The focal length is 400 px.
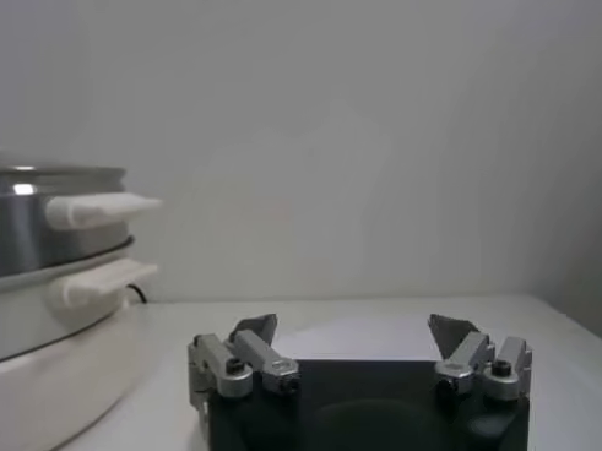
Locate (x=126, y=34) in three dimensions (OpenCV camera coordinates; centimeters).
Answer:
(-27.3, -30.1, 65.7)

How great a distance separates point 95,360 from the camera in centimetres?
35.4

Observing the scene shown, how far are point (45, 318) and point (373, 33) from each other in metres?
0.553

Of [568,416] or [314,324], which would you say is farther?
[314,324]

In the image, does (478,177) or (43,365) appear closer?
(43,365)

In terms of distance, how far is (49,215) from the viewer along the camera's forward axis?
305 mm

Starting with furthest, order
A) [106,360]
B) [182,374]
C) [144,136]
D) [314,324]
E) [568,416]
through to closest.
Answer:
1. [144,136]
2. [314,324]
3. [182,374]
4. [106,360]
5. [568,416]

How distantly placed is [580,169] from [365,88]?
36.7cm

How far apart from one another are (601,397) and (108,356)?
1.460ft

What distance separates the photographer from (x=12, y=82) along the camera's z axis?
0.688 meters

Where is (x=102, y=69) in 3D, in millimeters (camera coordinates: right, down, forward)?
(-315, -249, 668)

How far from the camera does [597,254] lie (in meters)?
0.621

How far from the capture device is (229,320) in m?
0.604

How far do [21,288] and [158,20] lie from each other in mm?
506

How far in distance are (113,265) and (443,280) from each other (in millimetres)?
495

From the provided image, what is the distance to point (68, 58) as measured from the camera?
673 millimetres

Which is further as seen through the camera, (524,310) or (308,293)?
(308,293)

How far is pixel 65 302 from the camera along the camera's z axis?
0.310m

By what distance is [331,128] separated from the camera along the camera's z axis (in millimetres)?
632

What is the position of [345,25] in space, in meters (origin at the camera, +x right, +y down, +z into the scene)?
(0.068, -0.306, 0.609)

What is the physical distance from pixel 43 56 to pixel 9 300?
0.541m

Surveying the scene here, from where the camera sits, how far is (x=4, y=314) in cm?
29.5

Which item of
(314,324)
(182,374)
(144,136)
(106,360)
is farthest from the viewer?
(144,136)
